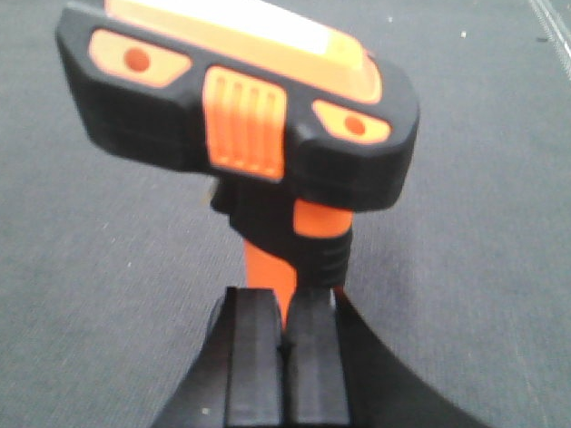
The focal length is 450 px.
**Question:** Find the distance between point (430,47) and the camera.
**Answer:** About 52.1cm

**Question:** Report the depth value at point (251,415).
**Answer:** About 7.6cm

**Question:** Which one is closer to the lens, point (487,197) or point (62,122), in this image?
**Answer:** Point (487,197)

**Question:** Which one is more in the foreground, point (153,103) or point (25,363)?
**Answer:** Point (153,103)

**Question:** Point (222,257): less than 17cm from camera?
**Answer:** No

